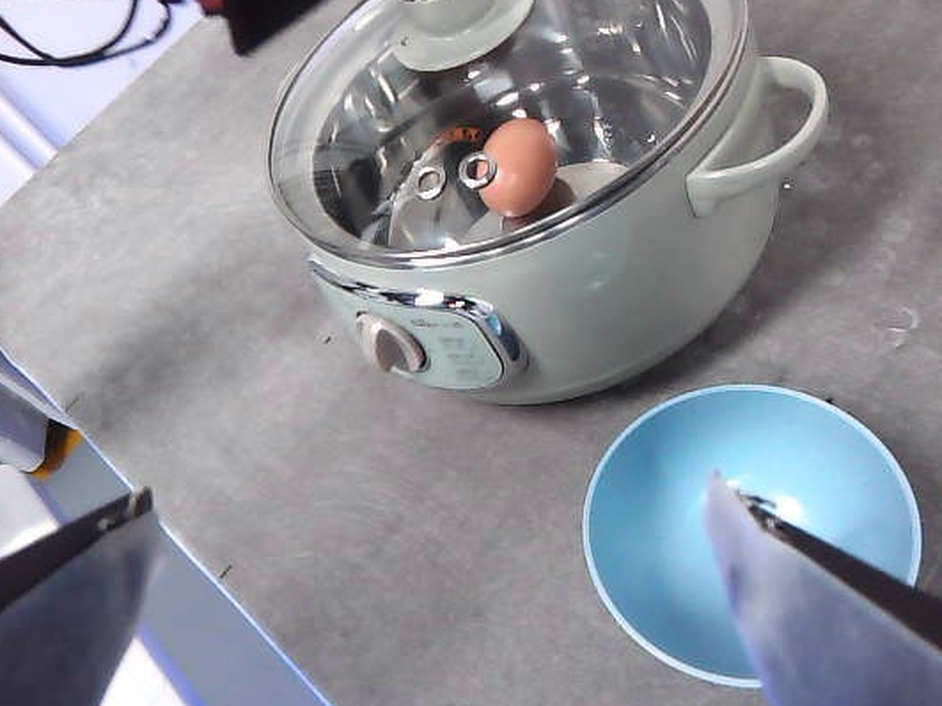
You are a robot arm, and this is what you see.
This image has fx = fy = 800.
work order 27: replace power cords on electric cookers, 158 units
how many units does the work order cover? 158 units
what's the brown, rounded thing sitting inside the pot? it's an egg.
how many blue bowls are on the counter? there's one blue bowl.
How far is the egg near x=520, y=167 from where the fingertips are (meters)? 0.310 m.
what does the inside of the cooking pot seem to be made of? it looks like shiny metal, probably stainless steel.
